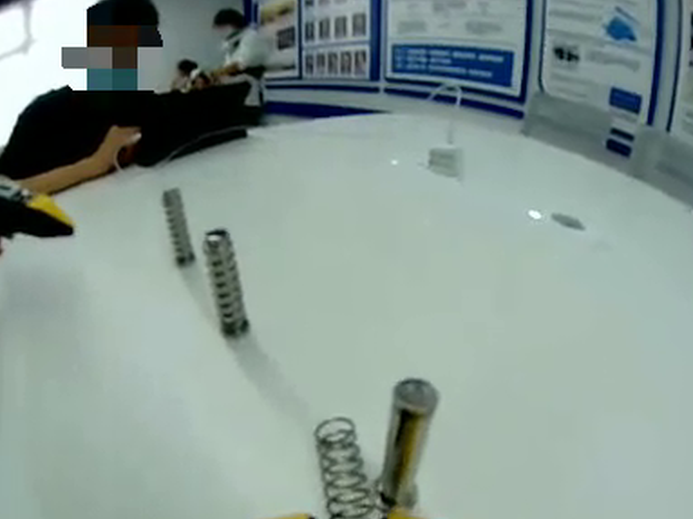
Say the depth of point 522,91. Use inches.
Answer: 75.7 inches
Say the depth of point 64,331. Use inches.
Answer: 7.8 inches
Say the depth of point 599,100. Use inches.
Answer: 61.3 inches
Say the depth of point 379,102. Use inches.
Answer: 113.2 inches
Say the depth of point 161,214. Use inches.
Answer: 14.5 inches
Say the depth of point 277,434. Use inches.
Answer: 5.5 inches
